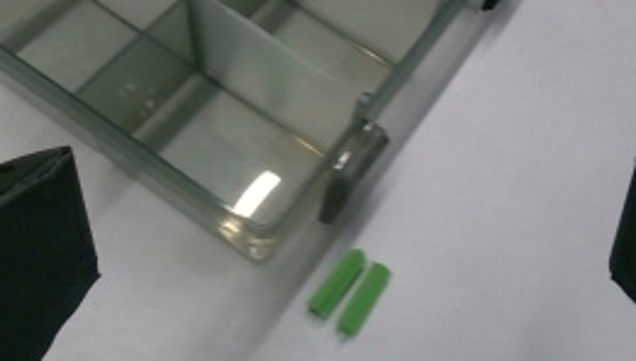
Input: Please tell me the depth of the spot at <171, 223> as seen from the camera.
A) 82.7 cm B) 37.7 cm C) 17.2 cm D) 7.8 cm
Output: C) 17.2 cm
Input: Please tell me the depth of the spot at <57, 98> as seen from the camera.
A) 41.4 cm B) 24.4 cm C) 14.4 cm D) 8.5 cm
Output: C) 14.4 cm
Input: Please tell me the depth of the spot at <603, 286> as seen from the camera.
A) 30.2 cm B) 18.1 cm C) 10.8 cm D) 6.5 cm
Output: B) 18.1 cm
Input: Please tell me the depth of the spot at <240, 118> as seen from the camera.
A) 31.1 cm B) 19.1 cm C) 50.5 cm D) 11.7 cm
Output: B) 19.1 cm
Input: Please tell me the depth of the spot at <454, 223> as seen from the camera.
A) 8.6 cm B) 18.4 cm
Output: B) 18.4 cm
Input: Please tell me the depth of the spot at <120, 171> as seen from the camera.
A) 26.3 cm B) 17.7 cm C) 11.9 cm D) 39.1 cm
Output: B) 17.7 cm
